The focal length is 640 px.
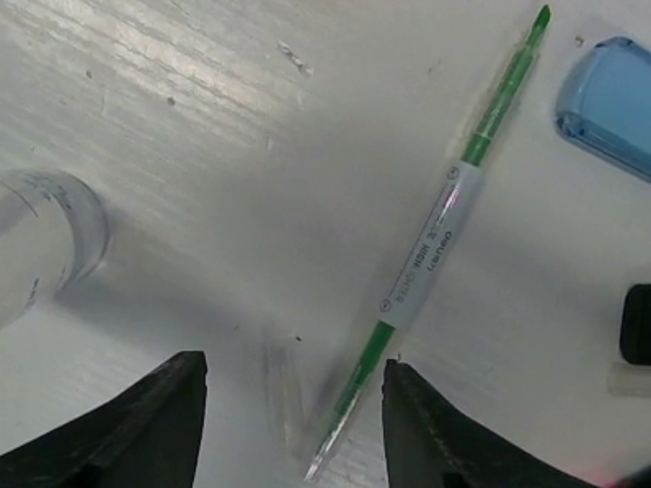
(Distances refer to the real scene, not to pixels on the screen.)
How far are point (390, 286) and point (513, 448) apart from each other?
0.307ft

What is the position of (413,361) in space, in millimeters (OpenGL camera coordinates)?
(26, -35, -186)

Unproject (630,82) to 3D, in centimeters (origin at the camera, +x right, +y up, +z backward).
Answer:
(7.8, 4.1, -16.7)

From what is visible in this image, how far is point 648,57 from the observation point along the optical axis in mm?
169

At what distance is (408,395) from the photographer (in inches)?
4.47

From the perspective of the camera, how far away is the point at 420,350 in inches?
7.31

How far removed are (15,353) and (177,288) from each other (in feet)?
0.163

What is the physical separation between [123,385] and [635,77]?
0.527 feet

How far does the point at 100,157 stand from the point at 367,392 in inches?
3.92

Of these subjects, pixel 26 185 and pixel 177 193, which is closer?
pixel 26 185

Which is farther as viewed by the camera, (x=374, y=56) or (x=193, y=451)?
(x=374, y=56)

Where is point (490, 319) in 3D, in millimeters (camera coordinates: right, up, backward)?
(48, -22, -186)

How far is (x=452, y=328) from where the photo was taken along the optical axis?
18.6 cm

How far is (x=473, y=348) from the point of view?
0.614 feet

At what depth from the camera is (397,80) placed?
0.577 feet

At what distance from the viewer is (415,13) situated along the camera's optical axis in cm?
17.4

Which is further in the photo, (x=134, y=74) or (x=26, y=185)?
(x=134, y=74)

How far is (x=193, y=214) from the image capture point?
0.577 feet

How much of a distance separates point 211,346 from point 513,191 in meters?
0.096

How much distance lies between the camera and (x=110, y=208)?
174mm

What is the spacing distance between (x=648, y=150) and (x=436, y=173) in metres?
0.055
